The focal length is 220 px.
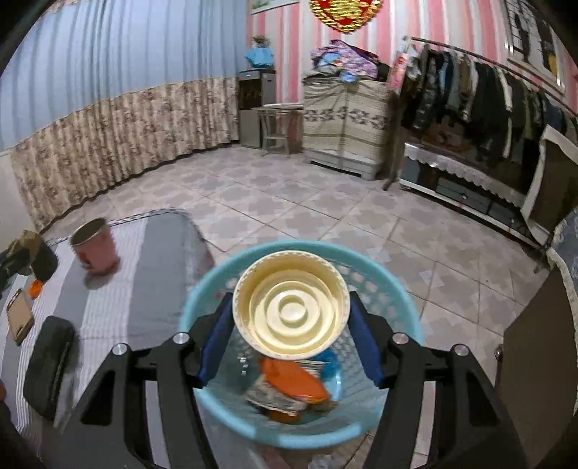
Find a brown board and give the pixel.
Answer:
(20, 316)

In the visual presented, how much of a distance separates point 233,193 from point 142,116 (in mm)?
1515

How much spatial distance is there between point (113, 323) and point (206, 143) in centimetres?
277.1

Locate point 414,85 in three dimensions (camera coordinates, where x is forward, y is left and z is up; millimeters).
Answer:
(1198, -943, 1143)

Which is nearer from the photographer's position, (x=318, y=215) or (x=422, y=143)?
(x=318, y=215)

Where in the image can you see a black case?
[49, 364]

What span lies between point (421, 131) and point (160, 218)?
164.5 cm

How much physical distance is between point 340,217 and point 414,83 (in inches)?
47.87

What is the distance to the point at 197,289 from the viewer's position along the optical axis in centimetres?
22.7

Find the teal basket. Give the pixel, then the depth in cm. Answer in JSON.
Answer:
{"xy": [204, 393], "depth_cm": 13.9}

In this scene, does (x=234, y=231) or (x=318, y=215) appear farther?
(x=318, y=215)

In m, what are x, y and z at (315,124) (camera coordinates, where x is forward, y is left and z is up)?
(1.828, -0.233, 1.016)

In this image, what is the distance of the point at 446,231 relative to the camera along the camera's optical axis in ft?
4.016

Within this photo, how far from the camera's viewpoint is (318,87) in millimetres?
1608

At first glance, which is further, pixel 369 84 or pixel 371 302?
pixel 369 84

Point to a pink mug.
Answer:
(96, 247)

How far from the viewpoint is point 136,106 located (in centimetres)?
160.0

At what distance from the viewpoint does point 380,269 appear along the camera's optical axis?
26.3 cm

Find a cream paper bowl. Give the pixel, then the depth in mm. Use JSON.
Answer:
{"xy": [291, 310], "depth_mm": 120}

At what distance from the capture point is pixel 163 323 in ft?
0.687

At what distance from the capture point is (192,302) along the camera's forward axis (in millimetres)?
213

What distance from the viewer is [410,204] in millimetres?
1492
